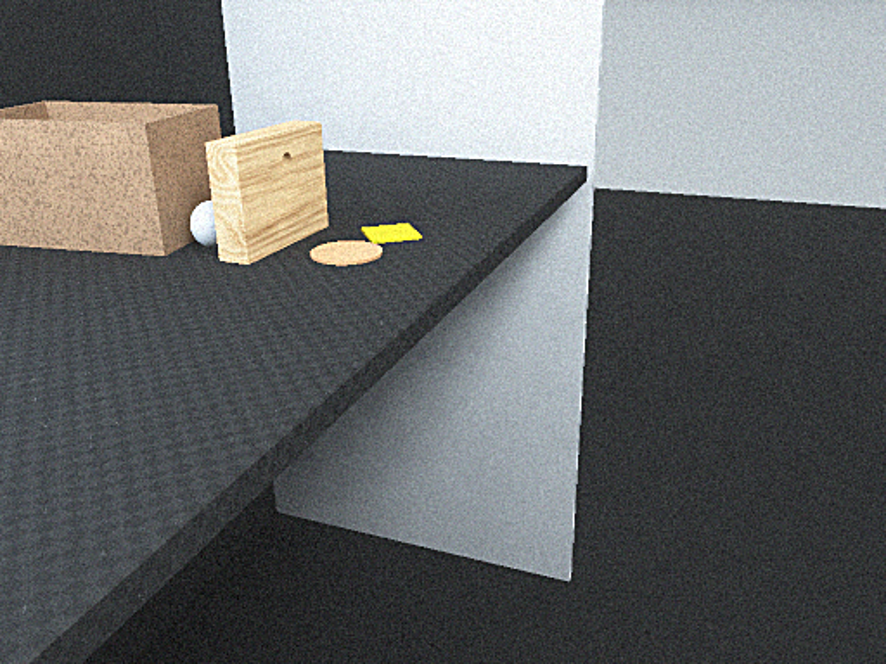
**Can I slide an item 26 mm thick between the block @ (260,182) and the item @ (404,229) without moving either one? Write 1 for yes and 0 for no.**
1

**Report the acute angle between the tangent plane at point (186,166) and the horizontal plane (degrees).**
90°

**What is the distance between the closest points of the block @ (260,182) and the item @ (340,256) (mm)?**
44 mm

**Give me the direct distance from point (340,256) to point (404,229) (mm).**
139 mm

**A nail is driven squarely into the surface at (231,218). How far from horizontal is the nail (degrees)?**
0°

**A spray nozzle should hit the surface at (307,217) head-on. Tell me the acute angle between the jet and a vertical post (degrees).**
90°

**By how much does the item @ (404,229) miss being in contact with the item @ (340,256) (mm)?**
7 mm

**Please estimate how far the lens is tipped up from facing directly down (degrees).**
67°

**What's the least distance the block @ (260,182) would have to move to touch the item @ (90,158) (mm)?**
75 mm

